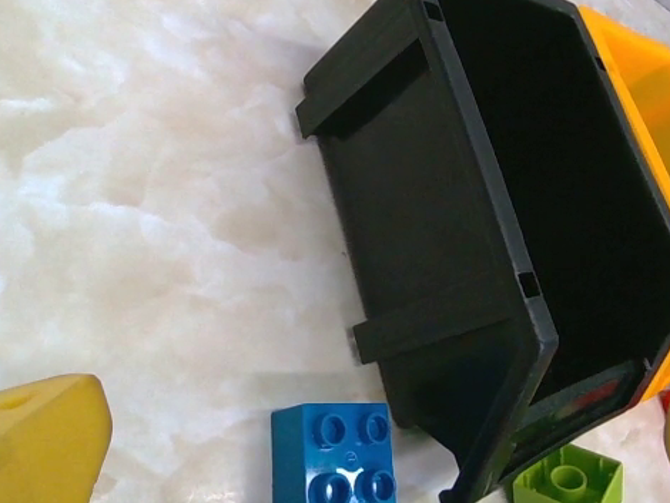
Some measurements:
Prompt: To keep a tool well away from the blue two-by-two brick at pixel (335, 476), on which side of the lime green single-stud brick at pixel (570, 483) should it wait, right or left in the image?
Response: right

Prompt: Suppose two grippers wait at opposite side edges of the image. Which one, left or right, has the longer reach to the lime green single-stud brick at pixel (570, 483)?
Response: left

